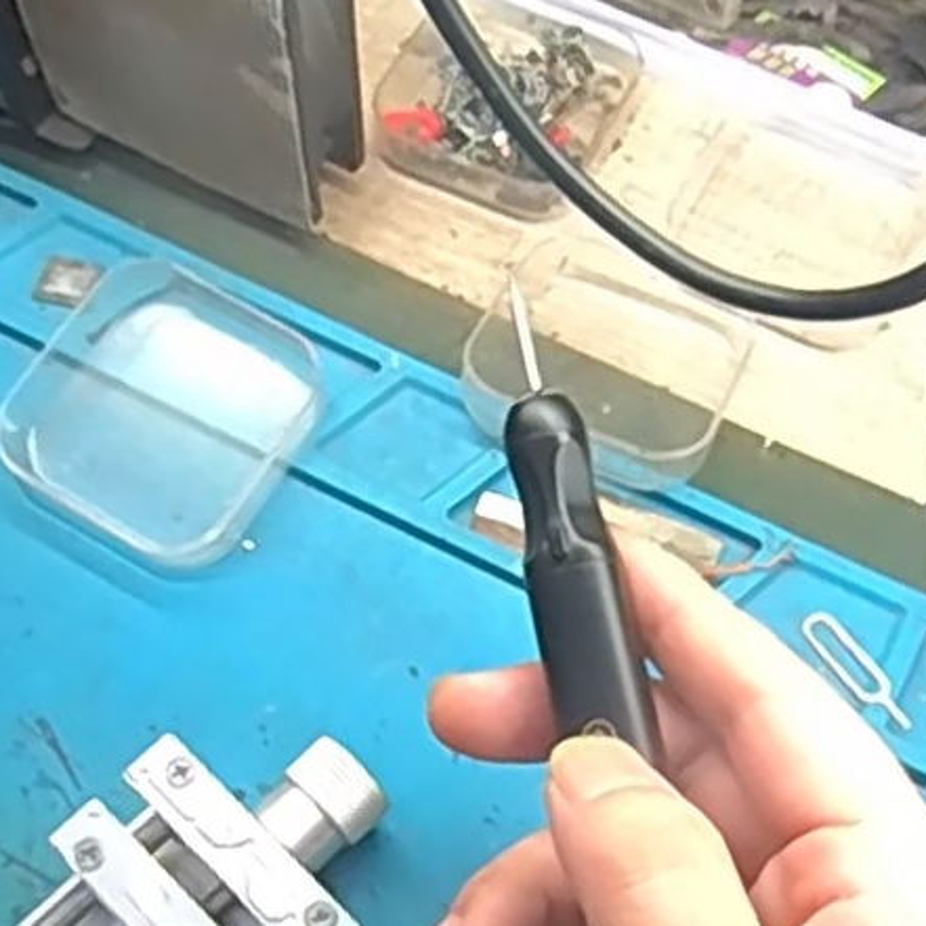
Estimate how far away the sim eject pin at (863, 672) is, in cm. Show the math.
Edges: (805, 616), (910, 731)
Physical span ≈ 3.5 cm
Apparent span = √((910 - 805)² + (731 - 616)²) = 156 px
Focal length ≈ 1350 px
Distance from the camera = focal length × physical span / apparent span = 1350 × 3.5 / 156 = 30.3 cm
